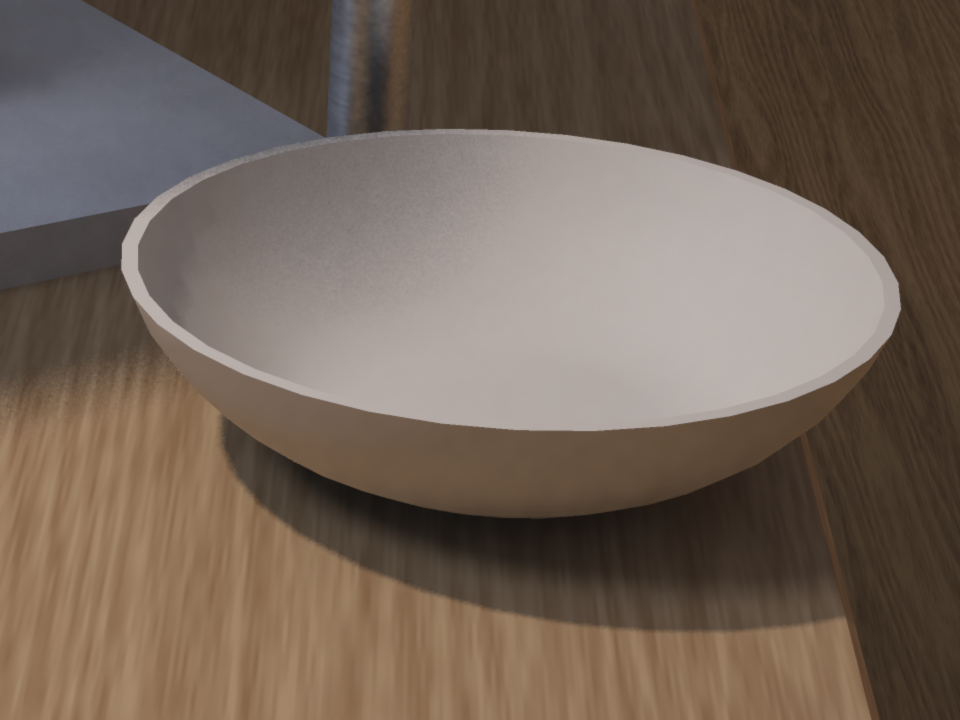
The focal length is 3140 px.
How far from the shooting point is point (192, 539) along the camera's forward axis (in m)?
0.56

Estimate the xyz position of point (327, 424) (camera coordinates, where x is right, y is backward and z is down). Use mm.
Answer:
(-26, -535, 11)

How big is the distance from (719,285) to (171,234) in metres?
0.11

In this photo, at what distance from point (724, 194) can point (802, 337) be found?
0.04 meters

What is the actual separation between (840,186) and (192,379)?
1926mm

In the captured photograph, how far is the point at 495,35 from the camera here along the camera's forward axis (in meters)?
0.83

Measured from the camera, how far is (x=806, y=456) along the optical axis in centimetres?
60.7

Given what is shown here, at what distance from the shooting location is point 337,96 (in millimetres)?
691

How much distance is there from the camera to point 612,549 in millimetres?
566

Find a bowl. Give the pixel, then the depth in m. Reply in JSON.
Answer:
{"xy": [508, 314], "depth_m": 0.644}

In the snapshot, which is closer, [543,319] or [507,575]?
[507,575]

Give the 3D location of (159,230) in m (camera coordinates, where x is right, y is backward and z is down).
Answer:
(-0.062, -0.603, -0.025)

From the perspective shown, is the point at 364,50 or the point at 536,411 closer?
the point at 536,411

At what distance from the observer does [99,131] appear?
0.71 m

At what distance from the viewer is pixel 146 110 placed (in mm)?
725

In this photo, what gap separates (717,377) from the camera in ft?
2.03

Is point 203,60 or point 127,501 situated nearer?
point 127,501

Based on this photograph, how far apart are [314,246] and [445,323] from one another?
31 mm
